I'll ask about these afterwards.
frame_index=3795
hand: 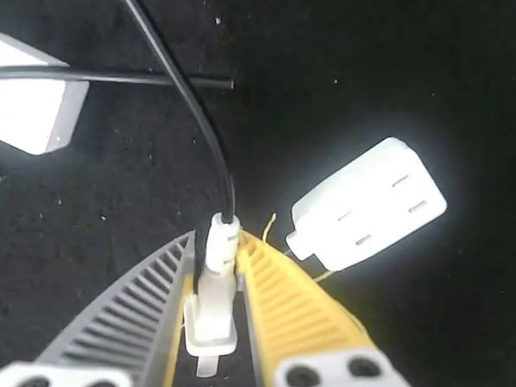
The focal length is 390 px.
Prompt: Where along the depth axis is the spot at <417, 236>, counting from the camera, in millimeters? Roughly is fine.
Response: 162 mm

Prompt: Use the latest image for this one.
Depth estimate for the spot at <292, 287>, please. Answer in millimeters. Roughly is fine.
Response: 105 mm

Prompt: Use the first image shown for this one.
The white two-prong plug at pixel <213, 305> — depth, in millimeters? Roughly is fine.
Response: 127 mm

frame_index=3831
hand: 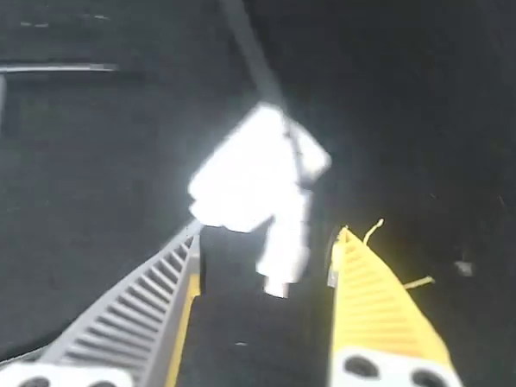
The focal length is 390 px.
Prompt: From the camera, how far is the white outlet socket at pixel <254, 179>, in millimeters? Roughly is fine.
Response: 166 mm

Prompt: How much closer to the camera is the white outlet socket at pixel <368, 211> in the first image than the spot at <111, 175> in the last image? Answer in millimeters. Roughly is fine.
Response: 27 mm

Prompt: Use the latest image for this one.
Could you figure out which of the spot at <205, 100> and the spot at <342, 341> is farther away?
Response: The spot at <205, 100>

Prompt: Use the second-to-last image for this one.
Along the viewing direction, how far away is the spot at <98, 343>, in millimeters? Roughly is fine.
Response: 81 mm

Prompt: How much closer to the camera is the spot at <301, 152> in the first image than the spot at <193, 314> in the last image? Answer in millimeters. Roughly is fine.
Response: 34 mm

